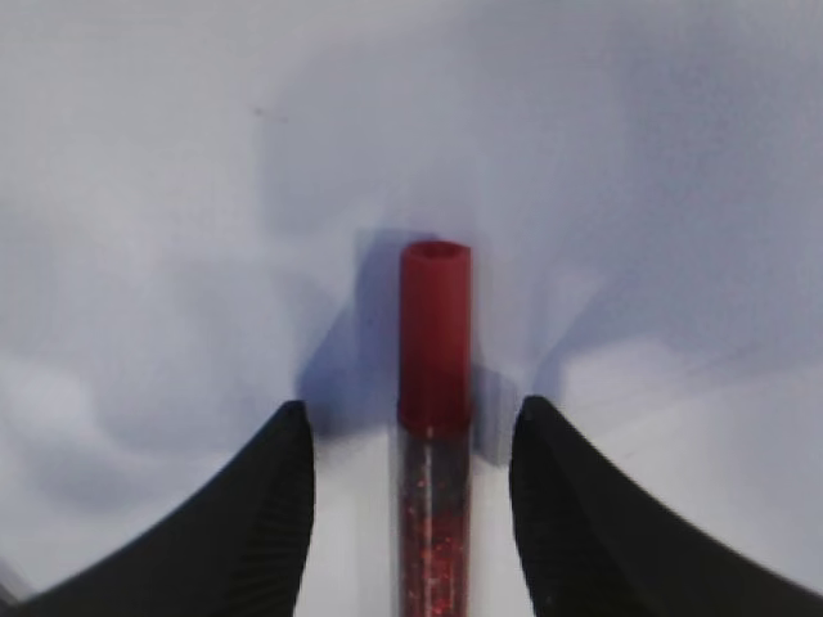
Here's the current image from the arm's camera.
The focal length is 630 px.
<question>How far to the side of the end effector does the red glue pen at (434, 387) lie?</question>
<answer>Centering the tool tip on the red glue pen at (434, 387) calls for a sideways translation of 0.2 inches to the right.</answer>
<question>Up or down in the image to point at the red glue pen at (434, 387)?</question>
<answer>The gripper, to aim squarely at the red glue pen at (434, 387), must move in the image up.</answer>
